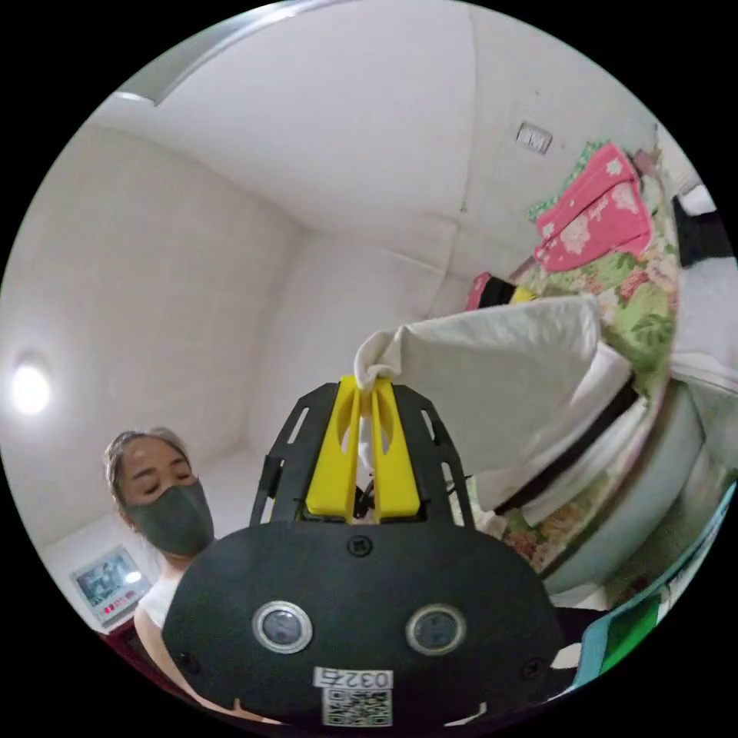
Input: Depth to point (x=291, y=242), please. Answer in meters. Format: JSON
Output: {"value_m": 1.66}
Input: Is point (x=237, y=290) set back farther from the camera than point (x=283, y=258)? Format: JSON
Output: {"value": false}
Input: What distance is point (x=216, y=288) from the camera at (meters)? Format: JSON
Output: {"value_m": 1.27}
Input: What's the camera depth reading for point (x=225, y=378) (meters)? Format: JSON
Output: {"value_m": 1.72}
Input: I'd like the distance from the camera to point (x=195, y=384). Answer in meters. Format: JSON
Output: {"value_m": 1.43}
Input: Camera distance of point (x=412, y=229) (meters)? Format: JSON
Output: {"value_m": 1.09}
